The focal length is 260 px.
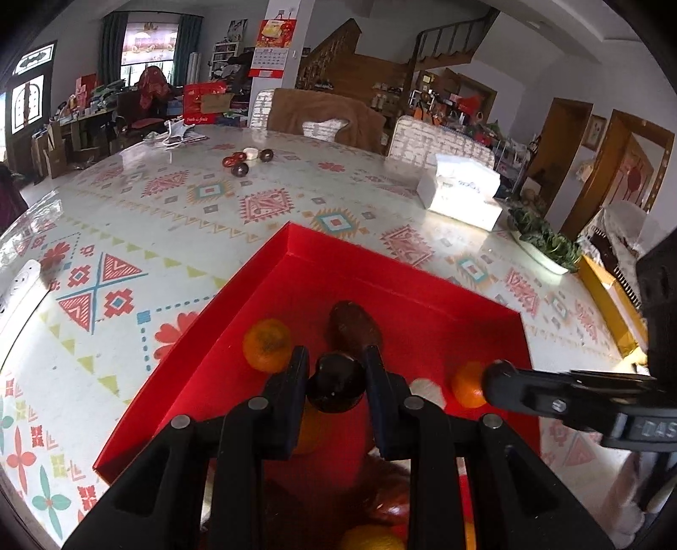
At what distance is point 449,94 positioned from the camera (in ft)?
7.597

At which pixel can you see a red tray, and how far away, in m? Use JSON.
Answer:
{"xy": [406, 270], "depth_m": 0.214}

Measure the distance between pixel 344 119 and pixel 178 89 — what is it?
315.6 cm

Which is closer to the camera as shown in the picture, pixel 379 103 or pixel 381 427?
pixel 381 427

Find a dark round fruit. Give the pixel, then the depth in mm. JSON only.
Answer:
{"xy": [336, 382], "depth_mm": 102}

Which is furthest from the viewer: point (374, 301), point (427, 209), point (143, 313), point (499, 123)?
point (499, 123)

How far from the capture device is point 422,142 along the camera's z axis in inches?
30.55

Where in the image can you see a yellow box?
(609,304)

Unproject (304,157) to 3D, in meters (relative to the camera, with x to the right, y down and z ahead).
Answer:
(-0.068, -0.262, 0.484)

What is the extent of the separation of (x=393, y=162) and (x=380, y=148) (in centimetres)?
27.1

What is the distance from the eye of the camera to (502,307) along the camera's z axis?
0.669ft

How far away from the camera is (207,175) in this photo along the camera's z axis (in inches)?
13.73

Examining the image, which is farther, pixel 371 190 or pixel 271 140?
pixel 271 140

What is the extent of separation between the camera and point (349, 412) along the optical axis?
14.7cm

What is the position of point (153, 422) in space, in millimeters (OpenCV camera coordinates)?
(-104, 78, 104)

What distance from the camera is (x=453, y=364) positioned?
0.616 ft

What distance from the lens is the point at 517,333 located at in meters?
0.192

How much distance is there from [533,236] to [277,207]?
45.1 cm

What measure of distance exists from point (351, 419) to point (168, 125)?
747 mm

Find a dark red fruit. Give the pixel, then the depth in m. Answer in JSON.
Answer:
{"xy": [353, 328], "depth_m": 0.165}

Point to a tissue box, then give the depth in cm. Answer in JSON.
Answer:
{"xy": [463, 190], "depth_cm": 37.4}

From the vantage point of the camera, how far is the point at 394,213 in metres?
0.365
